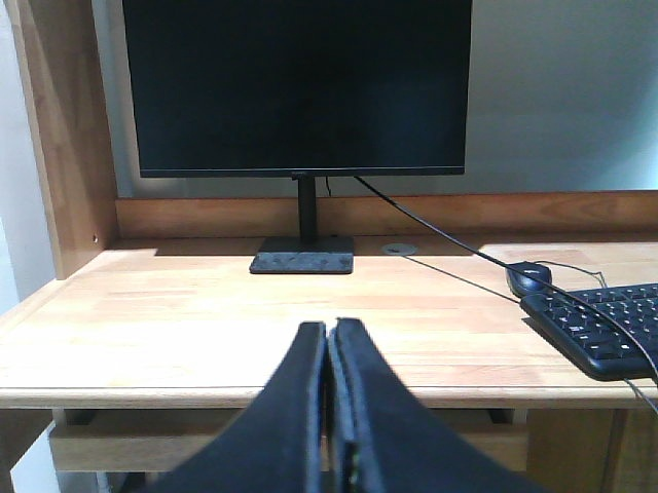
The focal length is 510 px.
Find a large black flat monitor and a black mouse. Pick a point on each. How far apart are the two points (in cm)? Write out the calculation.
Large black flat monitor: pixel (299, 82), depth ≈ 79.7 cm
Black mouse: pixel (531, 277), depth ≈ 72.8 cm
Gap across the image ≈ 44.6 cm
Depth gap = 79.7 - 72.8 = 6.9 cm
Straight-line distance = √(gap across the image² + depth gap²) = √(44.6² + 6.9²) = 45.1 cm
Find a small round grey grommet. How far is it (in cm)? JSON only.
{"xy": [400, 249], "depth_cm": 94.2}
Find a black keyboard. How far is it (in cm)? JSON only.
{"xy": [606, 328], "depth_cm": 58.9}
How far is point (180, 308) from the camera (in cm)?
71.9
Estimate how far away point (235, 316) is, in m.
0.693
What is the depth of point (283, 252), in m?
0.916
